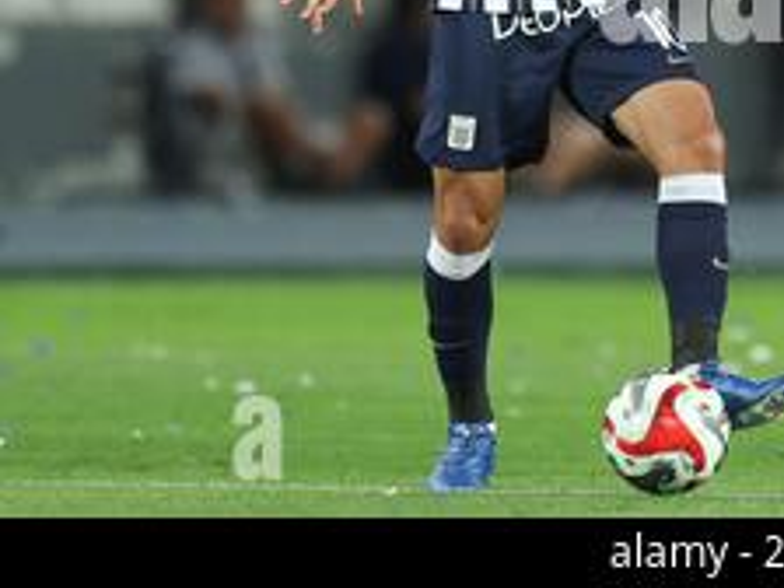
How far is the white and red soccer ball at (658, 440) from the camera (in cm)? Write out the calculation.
Edge pixels: (600, 432), (731, 432)
Real size ~ 30.9 cm
Size in pixels = 731 - 600 = 131 px
Focal length ~ 4830 px
Distance = focal length * real size / size in pixels = 4830 * 30.9 / 131 = 1139.3 cm
